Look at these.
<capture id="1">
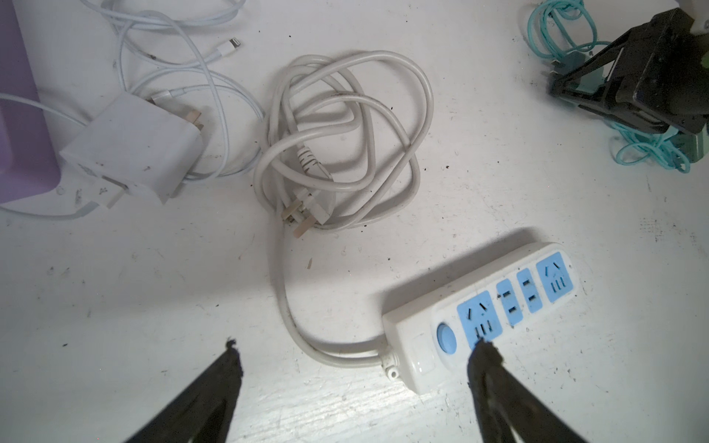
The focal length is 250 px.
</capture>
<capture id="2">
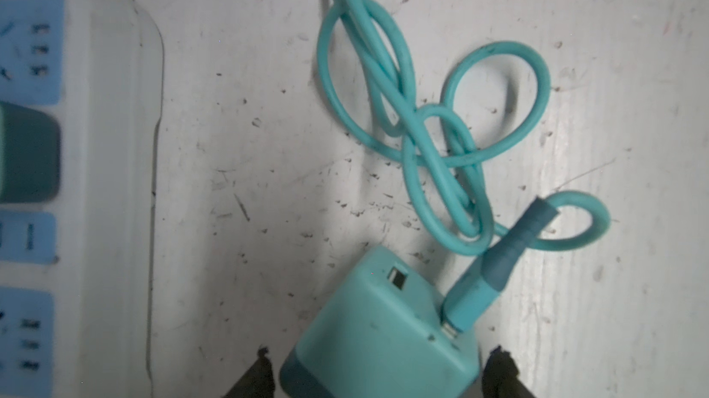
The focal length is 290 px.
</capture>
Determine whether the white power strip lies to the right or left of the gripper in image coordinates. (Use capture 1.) right
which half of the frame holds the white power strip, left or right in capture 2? left
